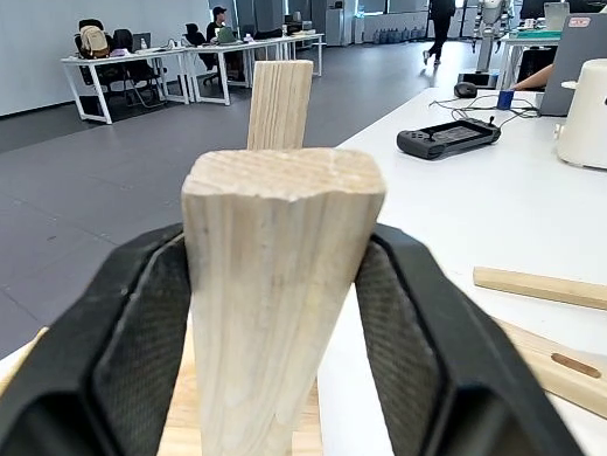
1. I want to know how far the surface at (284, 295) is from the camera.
About 84 millimeters.
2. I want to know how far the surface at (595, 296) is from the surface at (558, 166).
About 364 millimeters.
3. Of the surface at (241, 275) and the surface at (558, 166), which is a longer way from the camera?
The surface at (558, 166).
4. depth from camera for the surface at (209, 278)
About 83 millimeters.
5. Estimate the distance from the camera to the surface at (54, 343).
About 55 millimeters.
